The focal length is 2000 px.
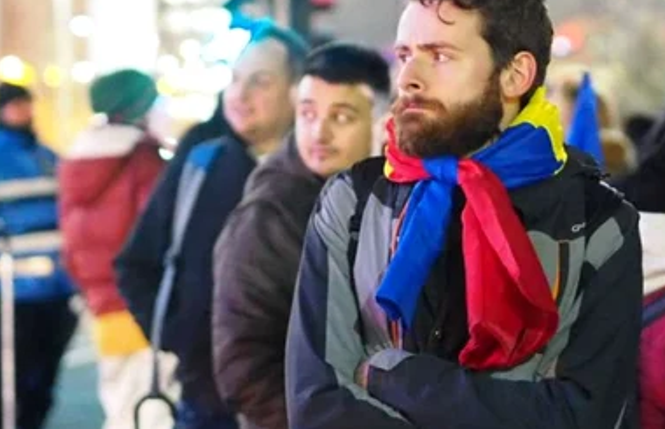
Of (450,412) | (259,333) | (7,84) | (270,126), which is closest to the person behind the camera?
(450,412)

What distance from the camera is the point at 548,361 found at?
3387 mm

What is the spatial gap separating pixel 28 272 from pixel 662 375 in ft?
22.4

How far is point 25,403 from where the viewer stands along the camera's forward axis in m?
11.2

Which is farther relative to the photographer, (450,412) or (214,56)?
(214,56)

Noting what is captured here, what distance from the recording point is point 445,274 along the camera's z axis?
134 inches

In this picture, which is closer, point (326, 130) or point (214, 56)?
point (326, 130)

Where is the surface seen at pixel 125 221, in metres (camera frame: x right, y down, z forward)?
(-0.97, 0.03, 9.45)

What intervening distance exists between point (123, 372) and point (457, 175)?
5176 millimetres

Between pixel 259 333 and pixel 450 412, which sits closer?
pixel 450 412

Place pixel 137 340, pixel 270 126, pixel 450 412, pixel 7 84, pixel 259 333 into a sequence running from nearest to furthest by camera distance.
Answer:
pixel 450 412 → pixel 259 333 → pixel 270 126 → pixel 137 340 → pixel 7 84

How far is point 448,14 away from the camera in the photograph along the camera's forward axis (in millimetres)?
3401

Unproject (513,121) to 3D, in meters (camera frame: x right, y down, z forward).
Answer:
(0.31, -0.16, 3.45)

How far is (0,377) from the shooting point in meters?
11.2

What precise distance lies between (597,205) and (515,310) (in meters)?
0.31

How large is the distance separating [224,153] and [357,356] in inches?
118

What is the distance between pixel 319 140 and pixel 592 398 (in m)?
2.15

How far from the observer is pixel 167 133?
12392mm

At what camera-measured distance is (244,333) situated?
5.14 metres

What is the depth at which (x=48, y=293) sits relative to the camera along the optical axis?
1117 centimetres

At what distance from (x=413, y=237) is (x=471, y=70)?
0.31 meters

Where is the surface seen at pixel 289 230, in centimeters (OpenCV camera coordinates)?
(-11, 4, 525)

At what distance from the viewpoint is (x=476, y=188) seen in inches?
130
